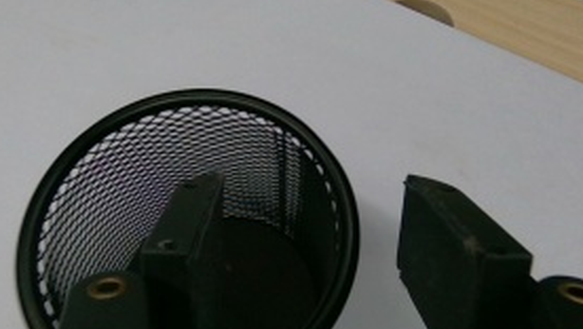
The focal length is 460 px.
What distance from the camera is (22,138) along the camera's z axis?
9.86 inches

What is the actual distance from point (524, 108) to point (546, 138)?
21 mm

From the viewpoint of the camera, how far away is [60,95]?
0.266 m

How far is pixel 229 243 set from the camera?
217 mm

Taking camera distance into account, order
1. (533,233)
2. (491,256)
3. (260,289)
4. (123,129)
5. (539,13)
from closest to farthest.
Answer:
(491,256) < (123,129) < (260,289) < (533,233) < (539,13)

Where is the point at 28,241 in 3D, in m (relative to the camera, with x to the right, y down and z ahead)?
(-0.070, 0.021, 0.118)

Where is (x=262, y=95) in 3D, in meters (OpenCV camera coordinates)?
(-0.017, -0.040, 0.267)

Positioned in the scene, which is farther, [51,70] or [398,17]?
[398,17]

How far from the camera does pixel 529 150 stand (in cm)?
25.1

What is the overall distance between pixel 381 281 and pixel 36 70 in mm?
236

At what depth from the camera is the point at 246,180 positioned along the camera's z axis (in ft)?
0.605

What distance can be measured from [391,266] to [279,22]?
17.1 cm

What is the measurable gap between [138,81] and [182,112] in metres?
0.142

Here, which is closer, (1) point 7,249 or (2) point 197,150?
(2) point 197,150

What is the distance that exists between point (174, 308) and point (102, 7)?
11.28 inches

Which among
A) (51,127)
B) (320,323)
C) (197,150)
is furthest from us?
(51,127)

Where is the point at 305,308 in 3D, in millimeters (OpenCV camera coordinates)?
(6, 65, 204)

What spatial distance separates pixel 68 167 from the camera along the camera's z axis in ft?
0.433

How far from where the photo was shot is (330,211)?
136 mm

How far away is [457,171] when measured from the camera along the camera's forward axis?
0.244 meters

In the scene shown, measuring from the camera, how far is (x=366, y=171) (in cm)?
24.3

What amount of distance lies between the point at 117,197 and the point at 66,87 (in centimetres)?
14.5

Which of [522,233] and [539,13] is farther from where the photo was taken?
[539,13]
